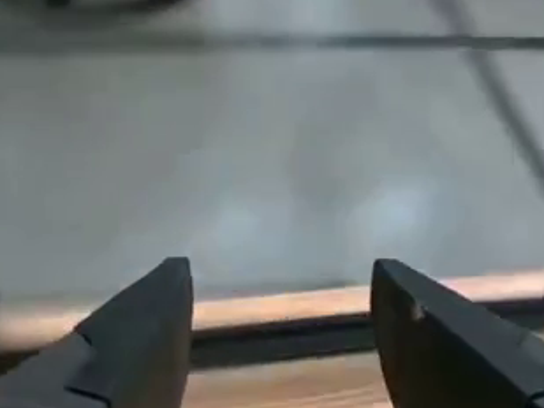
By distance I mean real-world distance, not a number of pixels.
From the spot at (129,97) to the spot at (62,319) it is 138cm.
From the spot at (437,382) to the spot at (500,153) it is 183cm.
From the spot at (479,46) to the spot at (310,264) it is 119cm.
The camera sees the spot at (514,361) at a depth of 7cm.
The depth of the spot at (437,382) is 8cm.
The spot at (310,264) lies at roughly 142cm from the camera.
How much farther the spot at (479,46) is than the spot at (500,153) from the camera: 33cm.
